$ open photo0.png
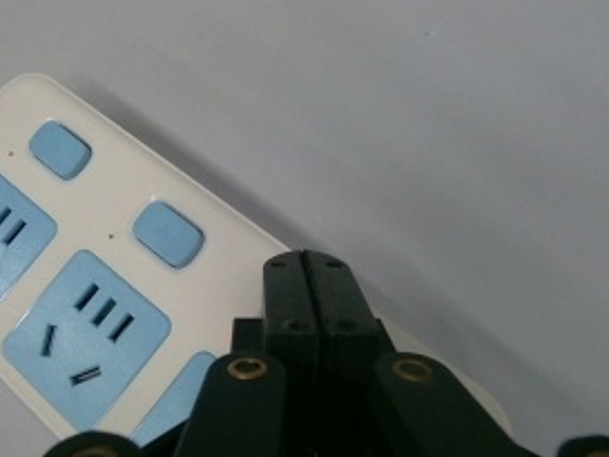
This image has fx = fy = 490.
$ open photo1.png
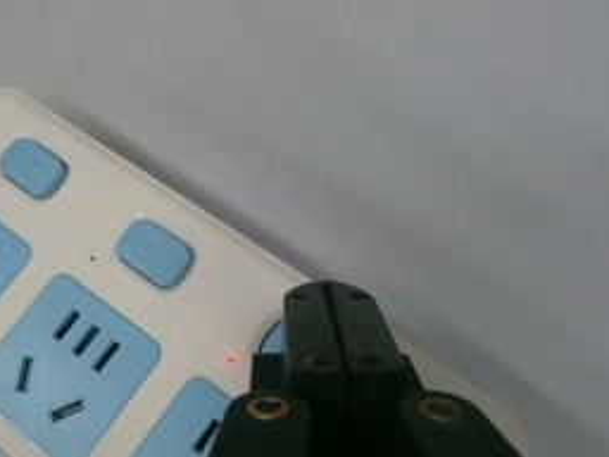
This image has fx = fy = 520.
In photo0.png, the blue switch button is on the left.
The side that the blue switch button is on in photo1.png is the left.
